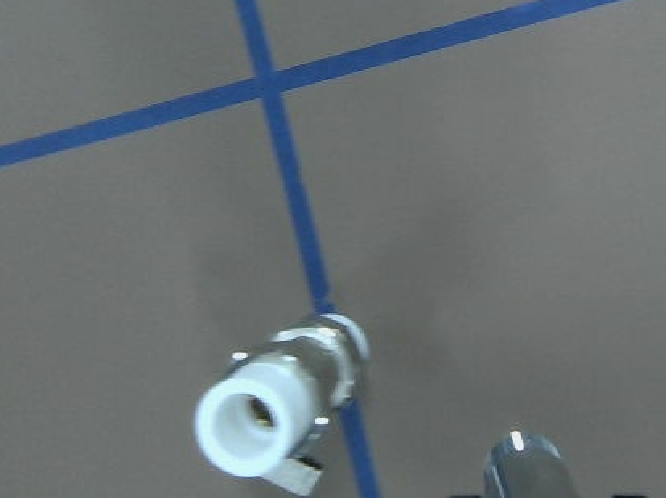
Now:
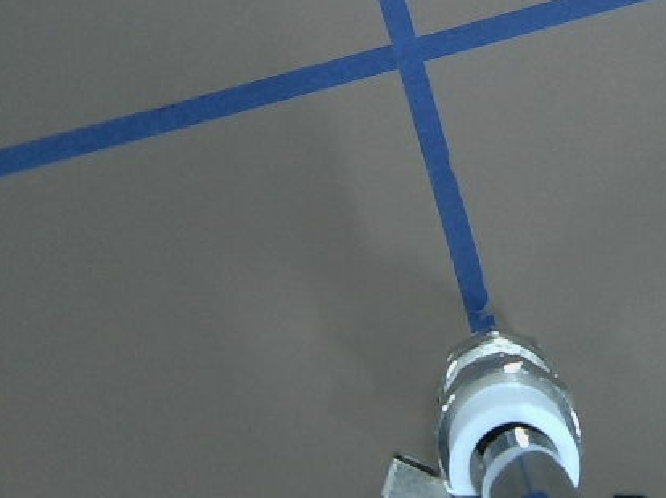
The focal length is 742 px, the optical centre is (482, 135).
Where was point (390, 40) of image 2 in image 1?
[253, 74]
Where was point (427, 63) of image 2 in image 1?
[283, 93]
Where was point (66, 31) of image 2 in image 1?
[11, 66]
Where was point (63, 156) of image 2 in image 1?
[10, 163]
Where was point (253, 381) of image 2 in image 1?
[148, 343]
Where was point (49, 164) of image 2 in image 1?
[0, 169]
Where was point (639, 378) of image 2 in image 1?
[452, 360]
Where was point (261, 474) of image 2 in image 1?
[154, 415]
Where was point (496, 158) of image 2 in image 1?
[338, 173]
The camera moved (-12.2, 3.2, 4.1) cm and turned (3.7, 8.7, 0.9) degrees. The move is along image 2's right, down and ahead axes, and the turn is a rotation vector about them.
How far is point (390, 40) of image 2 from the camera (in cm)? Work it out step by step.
Same point in image 1: (253, 74)
Lens distortion: small
Without the rotation = (253, 74) rotated by (-3.7, -8.7, -0.9) degrees = (123, 125)
Shift in x = 123 - 390 = -267 px
Pixels from centre = 123 - 482 = -359 px
Depth = (focal length × move right - pixels from centre × move ahead) / shift = (742 × (-12.2) - (-359) × 4.1) / (-267) = (-9052.4 - (-1471.9)) / (-267) = -7580.5 / (-267) = 28.4 cm
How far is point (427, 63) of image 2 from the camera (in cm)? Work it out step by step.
Same point in image 1: (283, 93)
Lens distortion: small
Without the rotation = (283, 93) rotated by (-3.7, -8.7, -0.9) degrees = (156, 144)
Shift in x = 156 - 427 = -271 px
Pixels from centre = 156 - 482 = -326 px
Depth = (focal length × move right - pixels from centre × move ahead) / shift = (742 × (-12.2) - (-326) × 4.1) / (-271) = (-9052.4 - (-1336.6)) / (-271) = -7715.8 / (-271) = 28.5 cm
